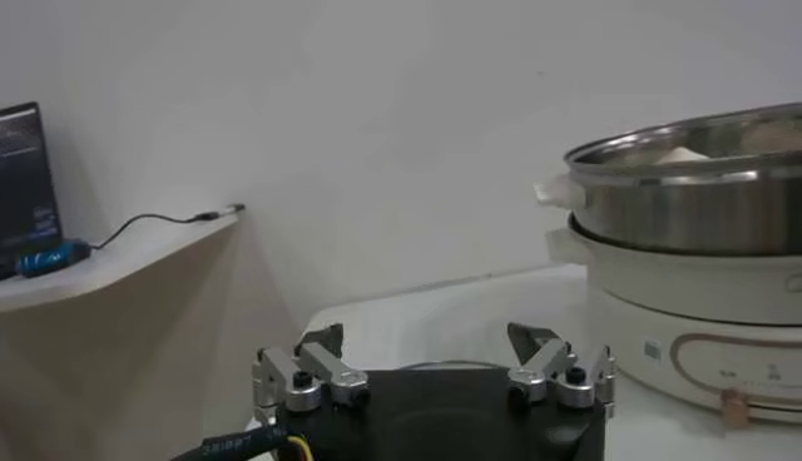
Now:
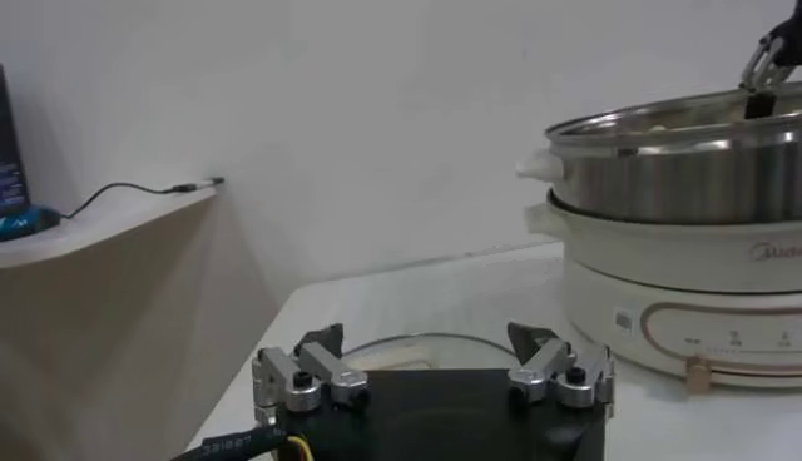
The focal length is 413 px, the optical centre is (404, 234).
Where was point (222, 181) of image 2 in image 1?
[243, 207]
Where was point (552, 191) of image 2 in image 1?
[573, 216]
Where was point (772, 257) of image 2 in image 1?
out of view
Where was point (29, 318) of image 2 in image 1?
[60, 344]
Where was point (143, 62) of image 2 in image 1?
[168, 95]
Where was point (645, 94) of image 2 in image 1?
[664, 111]
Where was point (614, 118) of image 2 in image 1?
[635, 139]
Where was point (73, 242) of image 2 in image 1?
[104, 277]
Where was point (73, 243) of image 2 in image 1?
[104, 278]
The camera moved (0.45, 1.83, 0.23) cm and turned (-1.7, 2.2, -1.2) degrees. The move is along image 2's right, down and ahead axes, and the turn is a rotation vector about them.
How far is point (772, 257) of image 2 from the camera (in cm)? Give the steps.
Same point in image 1: out of view, so can't triangulate
Estimated depth ≈ 28.6 cm
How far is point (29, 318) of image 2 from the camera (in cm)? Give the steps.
Same point in image 1: (60, 344)
Lens distortion: small
Corrected for the turn = (60, 344) rotated by (1.7, -2.2, 1.2) degrees = (33, 327)
Shift in y = 327 - 318 = 9 px, too small to triangulate
Estimated depth ≈ 81.7 cm
